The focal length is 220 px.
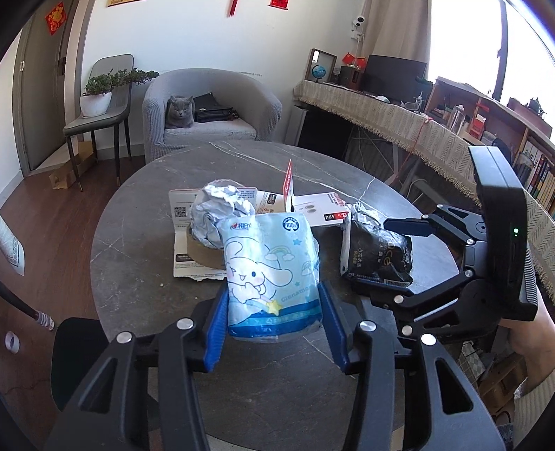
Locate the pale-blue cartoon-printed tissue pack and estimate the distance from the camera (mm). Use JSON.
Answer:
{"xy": [272, 274], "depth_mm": 117}

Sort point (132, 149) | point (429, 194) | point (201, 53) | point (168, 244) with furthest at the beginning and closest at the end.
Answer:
point (132, 149), point (201, 53), point (429, 194), point (168, 244)

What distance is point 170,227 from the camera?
18.9 centimetres

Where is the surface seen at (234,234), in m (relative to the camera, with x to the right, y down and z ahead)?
(-0.025, 0.005, 0.126)

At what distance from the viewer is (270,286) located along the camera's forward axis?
112mm

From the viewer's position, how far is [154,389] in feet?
0.265

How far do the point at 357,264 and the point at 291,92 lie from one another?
174.8 cm

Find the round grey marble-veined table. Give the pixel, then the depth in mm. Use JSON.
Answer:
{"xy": [136, 242], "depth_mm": 164}

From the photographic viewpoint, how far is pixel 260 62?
4.177ft

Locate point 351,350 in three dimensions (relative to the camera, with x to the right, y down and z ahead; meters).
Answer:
(0.027, 0.046, 0.067)

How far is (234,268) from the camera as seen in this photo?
0.112 metres

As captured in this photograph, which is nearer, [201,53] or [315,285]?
[315,285]

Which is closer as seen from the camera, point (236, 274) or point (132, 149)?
point (236, 274)

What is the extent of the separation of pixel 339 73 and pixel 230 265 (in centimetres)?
194.2

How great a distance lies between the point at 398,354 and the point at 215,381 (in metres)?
0.100

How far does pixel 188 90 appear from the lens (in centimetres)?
111.7

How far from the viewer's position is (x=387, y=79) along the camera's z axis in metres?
1.162

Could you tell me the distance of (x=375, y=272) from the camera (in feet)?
0.563

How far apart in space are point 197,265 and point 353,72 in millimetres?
1868
